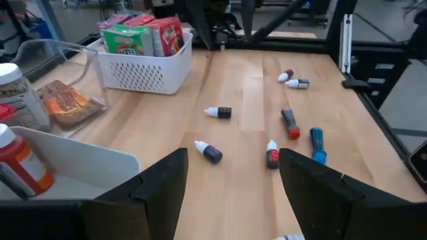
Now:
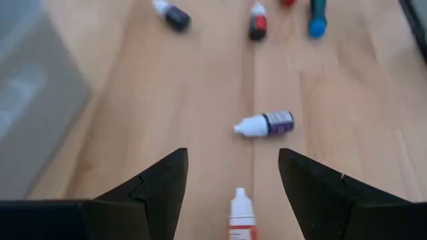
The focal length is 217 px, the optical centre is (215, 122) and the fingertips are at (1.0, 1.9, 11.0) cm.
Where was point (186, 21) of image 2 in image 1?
[219, 156]
